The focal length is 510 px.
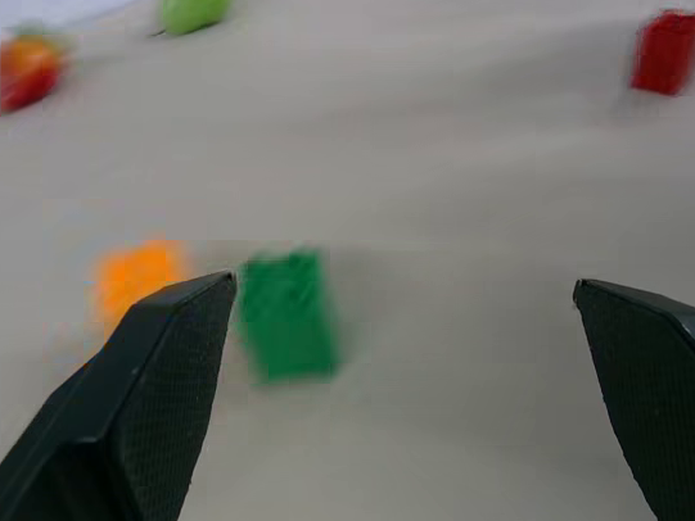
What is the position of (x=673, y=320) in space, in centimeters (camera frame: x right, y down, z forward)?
(4.8, 0.9, 7.1)

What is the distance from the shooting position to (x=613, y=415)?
0.08 meters

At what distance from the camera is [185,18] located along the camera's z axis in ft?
1.86

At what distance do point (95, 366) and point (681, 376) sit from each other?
78 mm

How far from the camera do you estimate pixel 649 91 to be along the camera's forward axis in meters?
0.30

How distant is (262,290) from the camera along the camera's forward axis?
18.3 centimetres

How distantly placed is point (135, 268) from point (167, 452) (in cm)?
14.7

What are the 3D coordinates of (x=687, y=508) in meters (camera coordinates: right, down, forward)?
(0.046, 0.034, 0.065)

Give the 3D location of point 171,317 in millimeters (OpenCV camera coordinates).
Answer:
(-25, 8, 74)

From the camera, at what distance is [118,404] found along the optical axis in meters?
0.06

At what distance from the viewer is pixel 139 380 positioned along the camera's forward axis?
63 millimetres

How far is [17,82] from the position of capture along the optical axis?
1.627 feet

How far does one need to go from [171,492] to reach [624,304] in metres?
0.08

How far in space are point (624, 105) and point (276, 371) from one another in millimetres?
260

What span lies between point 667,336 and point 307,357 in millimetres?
135

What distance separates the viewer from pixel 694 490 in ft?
0.21

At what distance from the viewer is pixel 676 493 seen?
0.221 ft
